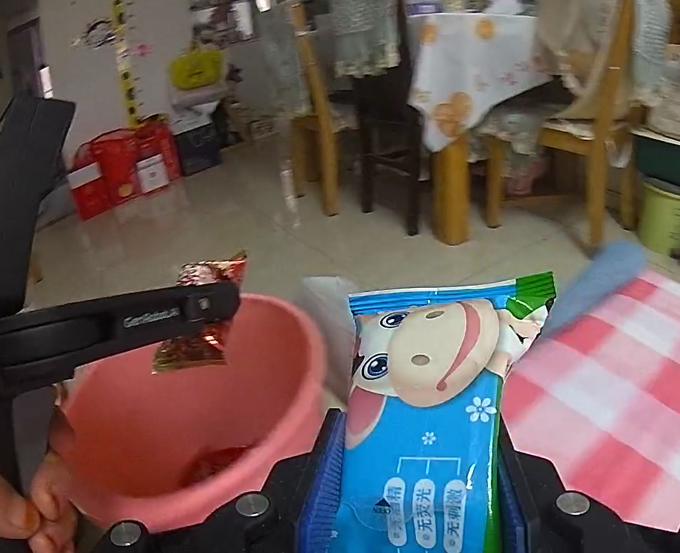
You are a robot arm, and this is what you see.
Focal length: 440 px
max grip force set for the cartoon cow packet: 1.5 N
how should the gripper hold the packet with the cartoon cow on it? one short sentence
Squeeze it gently by the sides so the soft packaging doesn't burst.
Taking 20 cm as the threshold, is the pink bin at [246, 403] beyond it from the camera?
Yes
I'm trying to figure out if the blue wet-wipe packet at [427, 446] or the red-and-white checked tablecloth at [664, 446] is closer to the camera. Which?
The blue wet-wipe packet
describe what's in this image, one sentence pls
A gripper holds a blue packet with a cartoon cow near a pink bucket and a checked cloth, with a dining table and wooden chairs in the background.
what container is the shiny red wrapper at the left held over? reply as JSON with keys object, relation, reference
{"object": "shiny red wrapper", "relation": "held over", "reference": "pink bucket"}
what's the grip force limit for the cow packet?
1.5 N
